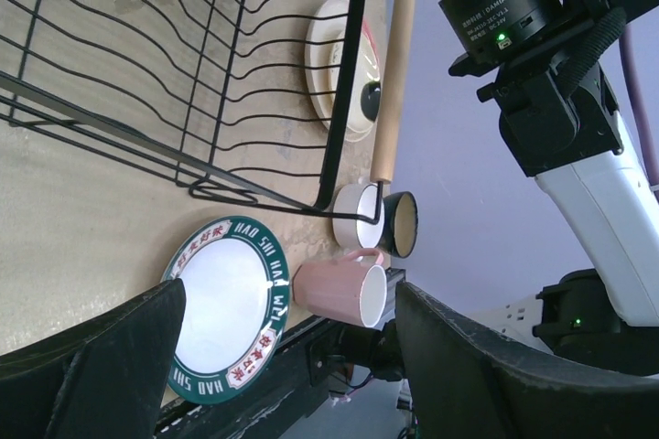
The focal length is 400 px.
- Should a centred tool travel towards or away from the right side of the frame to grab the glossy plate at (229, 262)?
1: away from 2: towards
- 1
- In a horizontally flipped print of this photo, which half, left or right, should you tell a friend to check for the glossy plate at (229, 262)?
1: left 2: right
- 2
